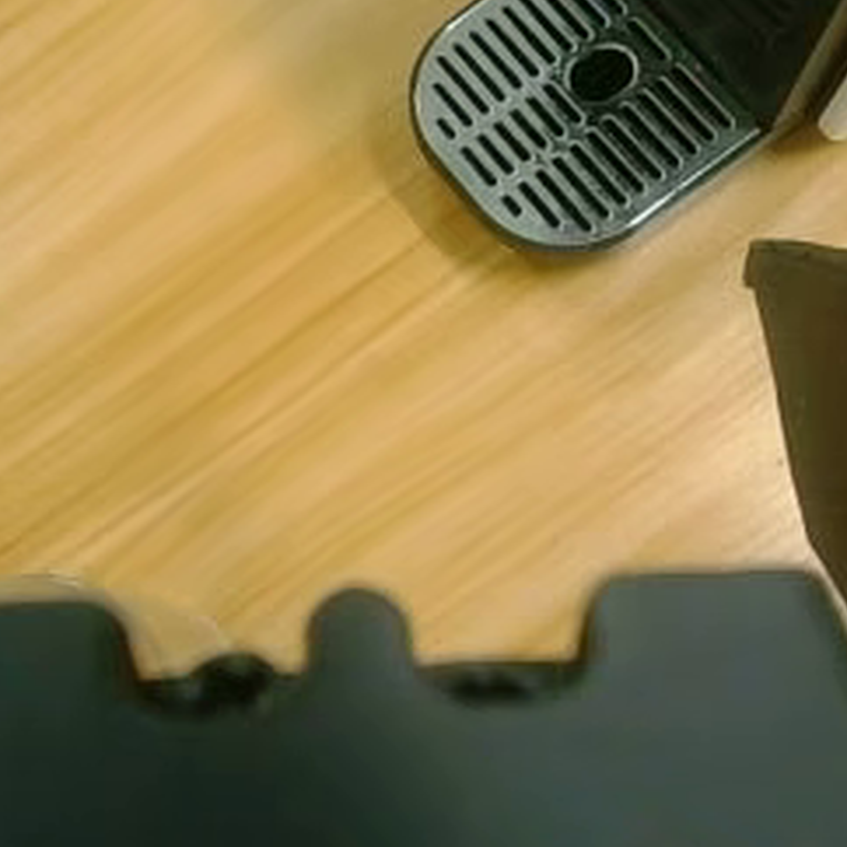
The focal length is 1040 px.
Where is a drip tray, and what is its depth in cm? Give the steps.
Location: (565, 113)
Edges: (473, 5), (657, 212)
Apparent span = √((657 - 473)² + (212 - 5)²) = 277 px
Real span ≈ 8.2 cm
Depth = focal length × real span / apparent span = 1040 × 8.2 / 277 = 30.8 cm
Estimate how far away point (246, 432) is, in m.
0.311
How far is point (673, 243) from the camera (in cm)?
30.7
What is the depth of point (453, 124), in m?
0.297
